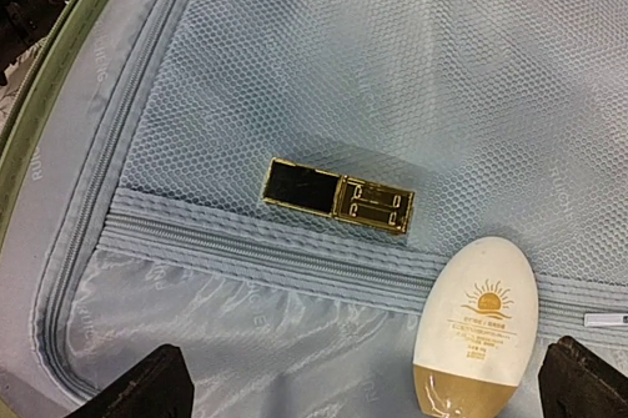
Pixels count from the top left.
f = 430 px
Question: Compared with the jaws, is the white bottle on the left or the right?
Answer: right

Question: How much reach is still needed along the approach axis to get level with the white bottle in inches? Leave out the unit.
Answer: 3.0

